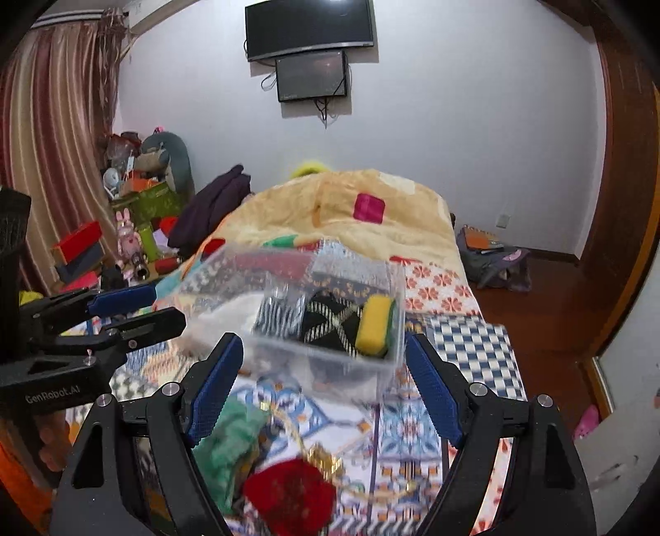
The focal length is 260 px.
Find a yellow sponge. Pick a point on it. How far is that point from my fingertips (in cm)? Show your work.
Where the fingertips would meet: at (324, 343), depth ≈ 12.9 cm
Yellow sponge: at (375, 319), depth ≈ 25.3 cm
Ahead = object depth − fingertip depth = 25.3 − 12.9 = 12.4 cm
Right of the fingertips ≈ 5.3 cm
Down from the fingertips ≈ 1.0 cm
Straight-line distance = √(ahead² + right² + down²) = √(12.4² + 5.3² + 1.0²) = 13.5 cm
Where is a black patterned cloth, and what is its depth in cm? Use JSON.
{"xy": [330, 325], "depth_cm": 26.2}
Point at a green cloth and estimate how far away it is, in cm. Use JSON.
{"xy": [231, 437], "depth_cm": 16.3}
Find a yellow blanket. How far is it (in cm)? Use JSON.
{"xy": [351, 215], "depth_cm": 70.4}
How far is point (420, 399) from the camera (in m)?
0.235
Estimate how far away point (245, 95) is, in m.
1.263
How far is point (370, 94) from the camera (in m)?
1.159
